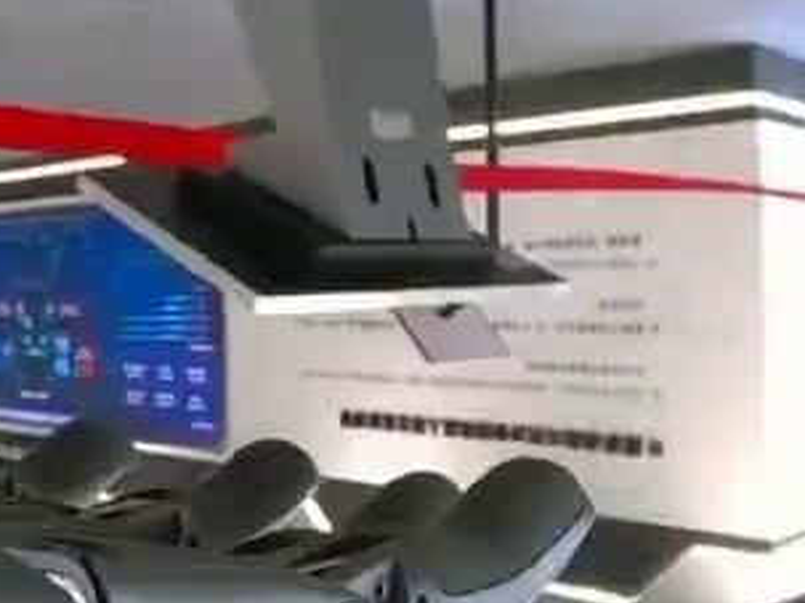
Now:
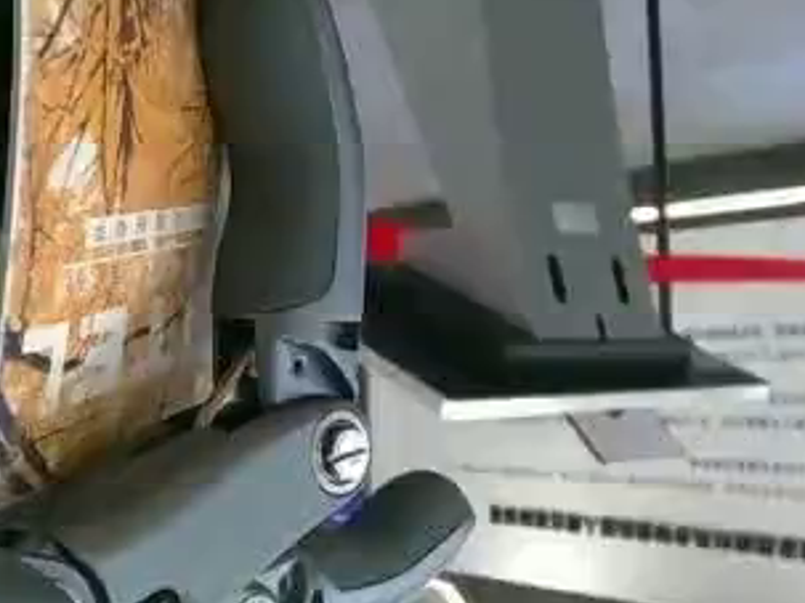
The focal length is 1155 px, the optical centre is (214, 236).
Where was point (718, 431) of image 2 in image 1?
[551, 336]
